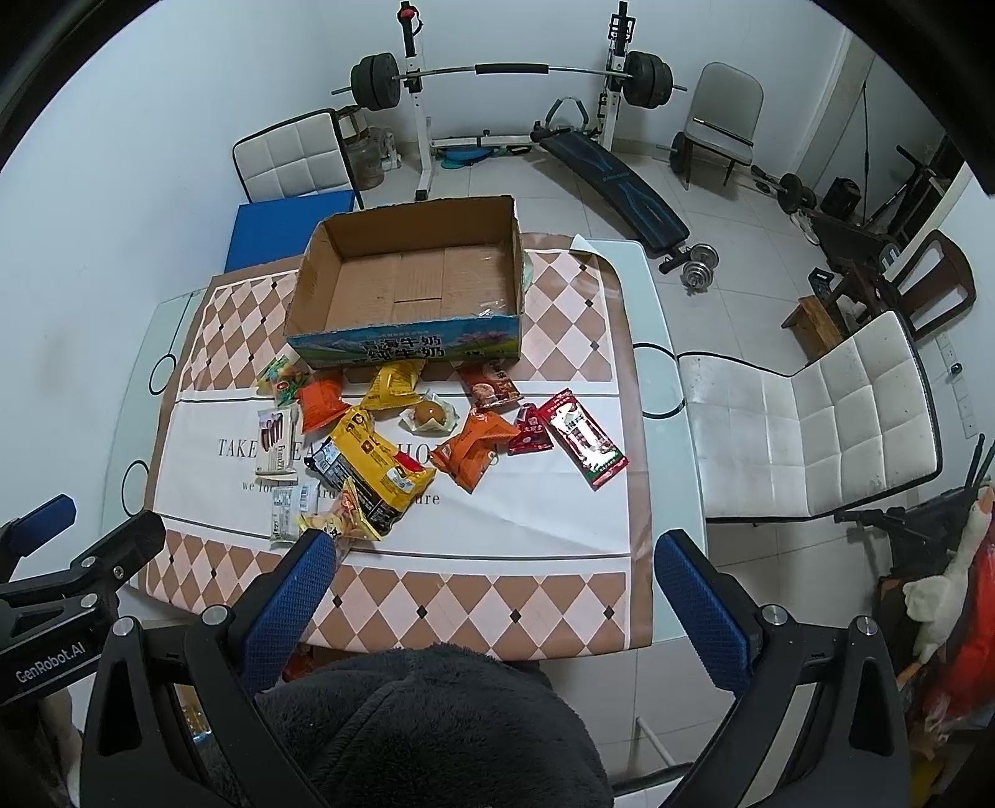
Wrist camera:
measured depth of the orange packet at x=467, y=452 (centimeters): 48.6
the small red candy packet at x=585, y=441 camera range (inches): 19.9
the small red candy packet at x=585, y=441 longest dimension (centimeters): 13.6
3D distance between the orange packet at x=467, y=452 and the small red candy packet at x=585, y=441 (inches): 6.2
